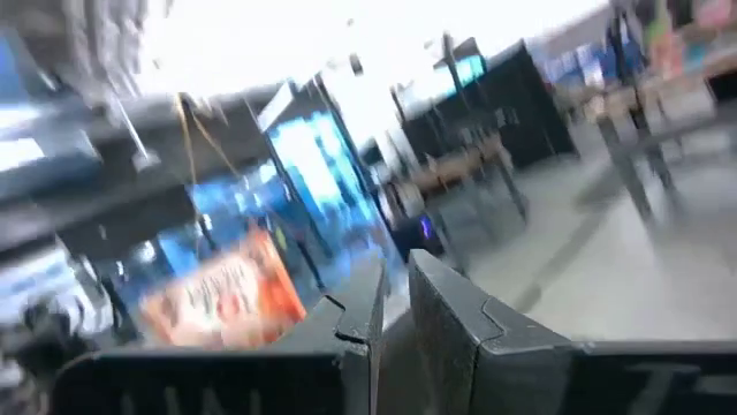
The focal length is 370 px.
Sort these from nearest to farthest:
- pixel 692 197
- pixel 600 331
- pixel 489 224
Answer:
pixel 600 331 < pixel 692 197 < pixel 489 224

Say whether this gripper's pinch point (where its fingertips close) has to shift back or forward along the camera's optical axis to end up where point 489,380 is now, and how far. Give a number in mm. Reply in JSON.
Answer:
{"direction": "back", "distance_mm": 53}

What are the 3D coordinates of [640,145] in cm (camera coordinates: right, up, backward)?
(197.6, 43.6, -267.5)

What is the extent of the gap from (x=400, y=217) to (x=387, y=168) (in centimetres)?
64.8

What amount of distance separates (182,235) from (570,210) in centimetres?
427.3

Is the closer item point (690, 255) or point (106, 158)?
point (690, 255)

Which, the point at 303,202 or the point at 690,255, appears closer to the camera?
the point at 690,255

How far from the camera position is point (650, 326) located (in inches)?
66.20

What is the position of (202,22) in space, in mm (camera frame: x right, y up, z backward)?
(-1691, 1896, -3846)

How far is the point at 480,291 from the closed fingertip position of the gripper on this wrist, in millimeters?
33

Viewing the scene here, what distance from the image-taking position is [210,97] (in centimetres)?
458.4

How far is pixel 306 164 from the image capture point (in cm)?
492.6

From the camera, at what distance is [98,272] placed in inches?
164.04

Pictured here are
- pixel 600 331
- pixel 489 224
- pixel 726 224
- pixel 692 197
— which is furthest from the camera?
pixel 489 224

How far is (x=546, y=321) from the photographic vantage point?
208.5 centimetres

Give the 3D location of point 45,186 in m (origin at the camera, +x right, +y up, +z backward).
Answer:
(-3.537, 0.223, -4.103)

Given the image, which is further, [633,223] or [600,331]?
[633,223]

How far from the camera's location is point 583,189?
3.864m

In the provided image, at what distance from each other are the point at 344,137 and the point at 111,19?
270.6 cm

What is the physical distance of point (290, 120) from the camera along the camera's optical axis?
490.4cm

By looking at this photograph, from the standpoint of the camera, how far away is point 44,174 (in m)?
4.103

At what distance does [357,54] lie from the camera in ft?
15.562

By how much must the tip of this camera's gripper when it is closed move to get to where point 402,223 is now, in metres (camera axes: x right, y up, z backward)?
(0.441, -0.186, -4.568)

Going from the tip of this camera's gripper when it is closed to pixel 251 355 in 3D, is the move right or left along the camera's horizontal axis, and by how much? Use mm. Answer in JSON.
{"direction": "left", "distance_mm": 21}

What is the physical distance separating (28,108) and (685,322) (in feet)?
19.032

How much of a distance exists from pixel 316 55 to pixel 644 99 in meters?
3.336

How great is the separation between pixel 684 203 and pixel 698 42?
3.616 ft
